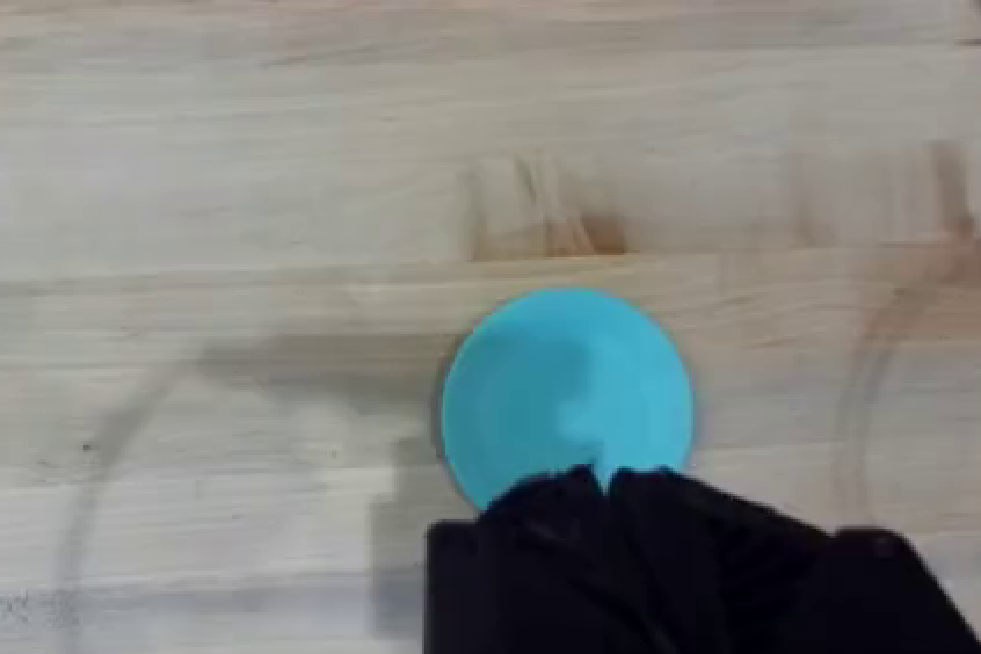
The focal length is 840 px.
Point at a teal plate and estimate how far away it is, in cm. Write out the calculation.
Position in the image: (569, 395)
Endpoints: (441, 413), (682, 366)
Size in the image = √((682 − 441)² + (413 − 366)²) = 246 px
True size ≈ 11.2 cm
Depth = focal length × true size ÷ size in the image = 840 × 11.2 ÷ 246 = 38.2 cm
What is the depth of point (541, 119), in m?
0.385
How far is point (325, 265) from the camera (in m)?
0.382
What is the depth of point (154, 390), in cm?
38.0
